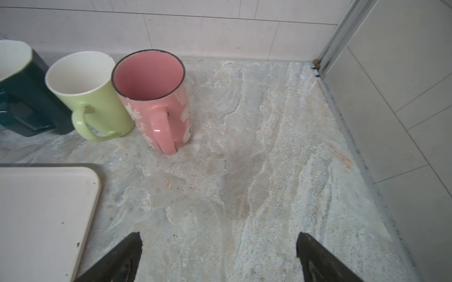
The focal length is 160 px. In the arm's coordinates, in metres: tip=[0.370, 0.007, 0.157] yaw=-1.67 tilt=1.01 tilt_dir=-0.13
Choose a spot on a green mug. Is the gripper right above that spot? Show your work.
Green mug: at (90, 95)
Spot straight below the gripper: (211, 249)
Error right in the image ≈ -0.152 m
Error up in the image ≈ 0.154 m
Image right, in the arm's axes = (cos(yaw), sin(yaw)) = (cos(-1.67), sin(-1.67)) = (-0.099, -0.995)
Image up, in the arm's axes = (-sin(yaw), cos(yaw)) = (0.995, -0.099)
Move = error right × image right + error up × image up = -0.152 × (-0.099, -0.995) + 0.154 × (0.995, -0.099) = (0.168, 0.136) m
Target = tip + move = (0.370, 0.007) + (0.168, 0.136) = (0.538, 0.143) m
Distance to move = √(0.168² + 0.136²) = 0.216 m
Lined up (within 0.02 m)? 0.216 ≥ 0.02, so no
